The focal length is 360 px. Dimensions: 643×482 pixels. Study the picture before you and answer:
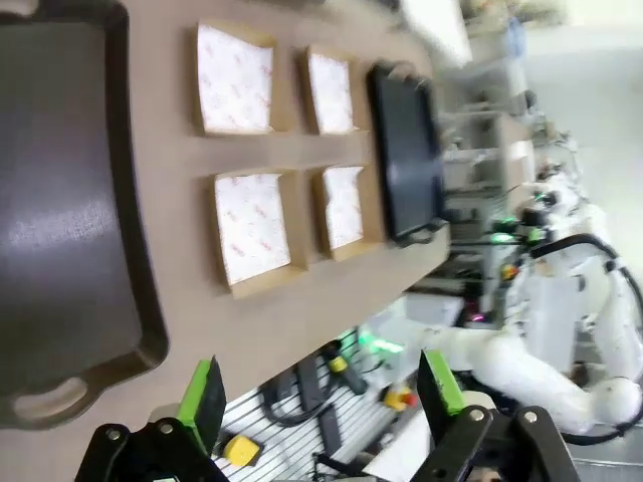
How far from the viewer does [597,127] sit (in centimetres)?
318.8

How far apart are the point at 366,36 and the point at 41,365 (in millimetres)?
766

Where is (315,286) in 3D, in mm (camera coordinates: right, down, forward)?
(-8, 62, 553)

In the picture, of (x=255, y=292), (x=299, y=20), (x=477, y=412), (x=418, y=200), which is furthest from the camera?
(x=418, y=200)

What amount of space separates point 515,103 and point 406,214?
3.203 meters

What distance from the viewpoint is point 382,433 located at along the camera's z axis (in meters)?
1.023

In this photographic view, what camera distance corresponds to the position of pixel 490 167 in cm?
275.5

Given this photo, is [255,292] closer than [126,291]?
No

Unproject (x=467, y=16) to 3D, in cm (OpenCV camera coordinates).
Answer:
(150.3, -235.4, 299.3)

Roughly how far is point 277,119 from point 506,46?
3.371 m

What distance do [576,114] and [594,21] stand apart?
1.179m

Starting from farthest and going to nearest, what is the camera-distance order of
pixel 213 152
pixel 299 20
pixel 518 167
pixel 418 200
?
pixel 518 167, pixel 418 200, pixel 299 20, pixel 213 152

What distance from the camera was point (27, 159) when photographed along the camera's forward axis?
0.243 metres

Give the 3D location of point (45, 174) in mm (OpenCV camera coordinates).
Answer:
(-250, -65, 258)

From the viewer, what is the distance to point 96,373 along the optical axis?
29.8 centimetres

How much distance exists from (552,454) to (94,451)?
12.4 centimetres

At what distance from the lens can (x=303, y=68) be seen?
51.1cm

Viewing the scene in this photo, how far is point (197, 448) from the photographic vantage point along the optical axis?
0.087m

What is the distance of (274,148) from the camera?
0.482 metres

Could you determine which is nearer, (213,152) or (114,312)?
(114,312)

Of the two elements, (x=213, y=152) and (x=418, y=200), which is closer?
(x=213, y=152)

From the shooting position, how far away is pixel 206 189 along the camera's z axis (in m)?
0.401

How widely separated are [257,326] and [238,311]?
3.9 centimetres
